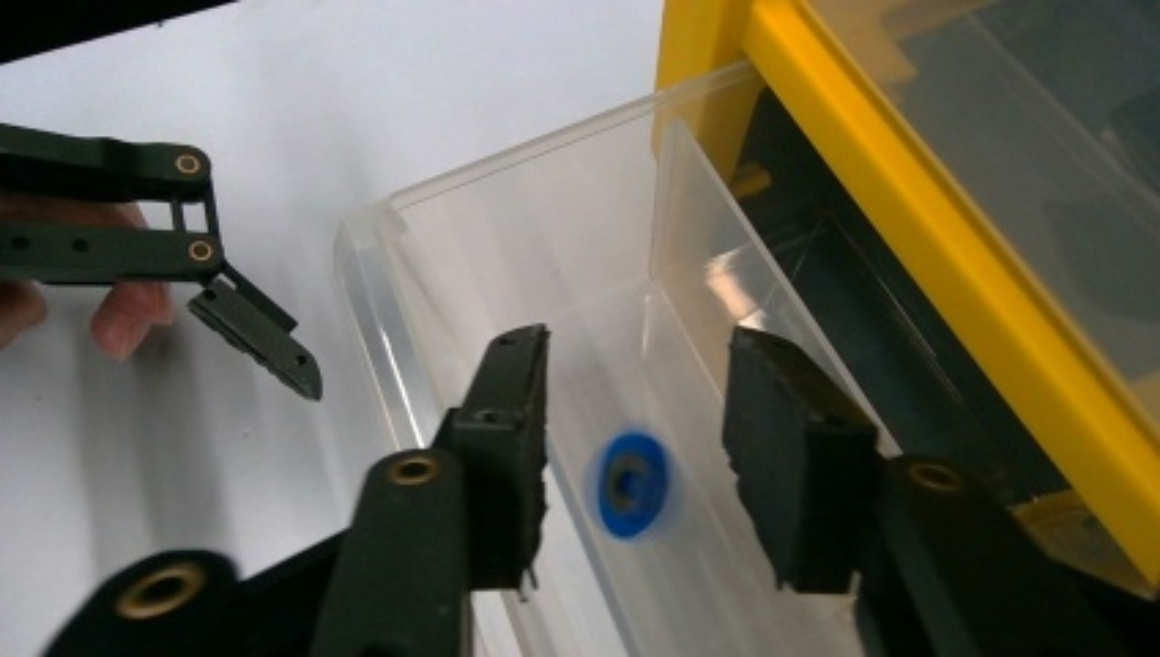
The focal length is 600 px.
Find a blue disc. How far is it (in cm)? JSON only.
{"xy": [633, 469], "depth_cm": 16.1}
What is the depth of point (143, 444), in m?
0.208
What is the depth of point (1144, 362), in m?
0.083
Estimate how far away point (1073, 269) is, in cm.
9.0
